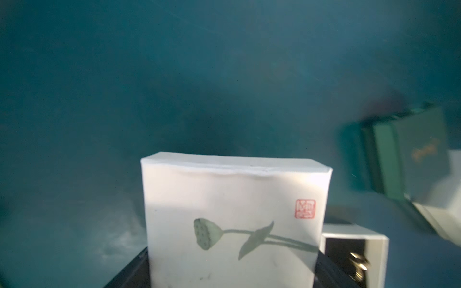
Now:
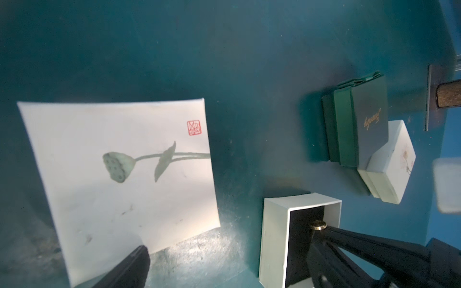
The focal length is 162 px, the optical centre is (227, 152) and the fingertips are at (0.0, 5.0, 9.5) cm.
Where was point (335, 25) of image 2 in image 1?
[376, 60]
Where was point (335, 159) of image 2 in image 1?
[380, 191]
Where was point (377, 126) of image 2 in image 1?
[431, 157]
